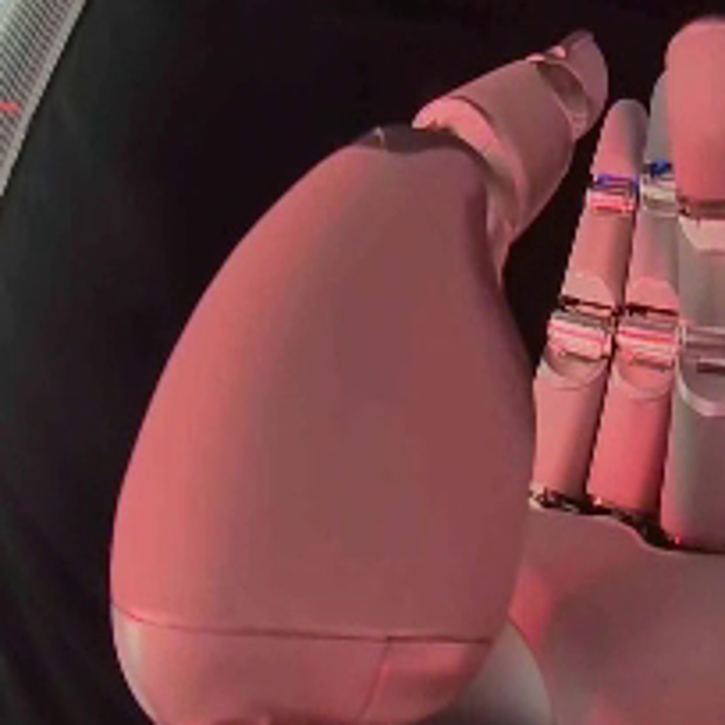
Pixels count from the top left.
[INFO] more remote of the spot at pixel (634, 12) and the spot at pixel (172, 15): spot at pixel (172, 15)
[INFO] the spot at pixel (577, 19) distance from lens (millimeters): 573
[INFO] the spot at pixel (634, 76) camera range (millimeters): 536
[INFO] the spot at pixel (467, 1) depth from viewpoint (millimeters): 643
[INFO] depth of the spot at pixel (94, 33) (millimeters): 1004
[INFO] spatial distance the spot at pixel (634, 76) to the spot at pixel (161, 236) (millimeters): 779
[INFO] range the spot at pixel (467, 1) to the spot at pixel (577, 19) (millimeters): 174
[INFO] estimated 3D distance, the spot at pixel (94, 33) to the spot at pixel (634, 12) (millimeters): 1176
